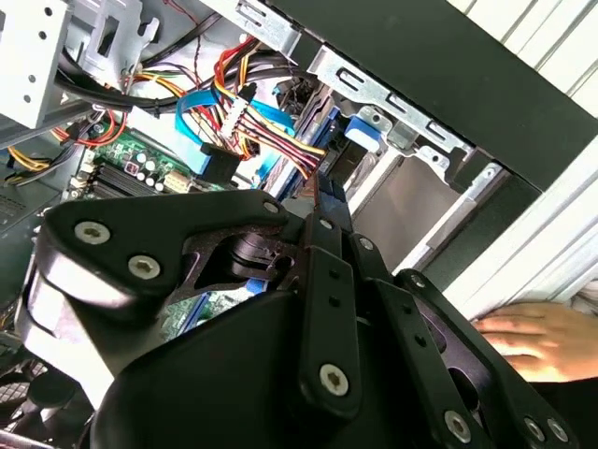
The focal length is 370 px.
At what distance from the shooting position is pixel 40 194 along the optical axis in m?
0.341

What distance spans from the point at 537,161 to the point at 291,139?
0.365 ft

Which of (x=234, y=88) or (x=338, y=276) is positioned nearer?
(x=338, y=276)

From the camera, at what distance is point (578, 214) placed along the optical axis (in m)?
0.364

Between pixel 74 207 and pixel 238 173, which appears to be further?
pixel 238 173

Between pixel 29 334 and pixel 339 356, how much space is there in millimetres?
65

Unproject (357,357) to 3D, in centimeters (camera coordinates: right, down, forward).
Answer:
(1.2, 2.6, 7.2)

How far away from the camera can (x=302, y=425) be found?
0.202ft

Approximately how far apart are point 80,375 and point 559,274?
46.2 cm

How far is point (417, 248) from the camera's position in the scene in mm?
192

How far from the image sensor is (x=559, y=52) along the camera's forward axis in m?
0.300

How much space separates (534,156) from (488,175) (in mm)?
20

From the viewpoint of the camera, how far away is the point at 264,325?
0.078m

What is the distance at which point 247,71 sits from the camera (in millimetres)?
242

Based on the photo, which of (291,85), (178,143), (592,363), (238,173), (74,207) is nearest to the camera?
(74,207)

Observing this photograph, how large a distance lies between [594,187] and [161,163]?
409 millimetres

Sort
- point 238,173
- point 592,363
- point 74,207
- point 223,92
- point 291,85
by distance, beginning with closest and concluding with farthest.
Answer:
point 74,207 < point 223,92 < point 291,85 < point 238,173 < point 592,363

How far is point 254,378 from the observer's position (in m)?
0.066

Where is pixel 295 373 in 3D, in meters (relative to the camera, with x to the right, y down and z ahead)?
(0.000, 0.027, 0.065)

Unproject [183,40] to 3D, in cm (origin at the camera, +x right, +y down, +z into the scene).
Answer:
(-9.2, -14.6, 29.5)

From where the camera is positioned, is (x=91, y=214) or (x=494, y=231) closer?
(x=91, y=214)

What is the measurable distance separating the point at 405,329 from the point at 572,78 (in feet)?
1.104

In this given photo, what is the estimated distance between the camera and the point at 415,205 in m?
0.262
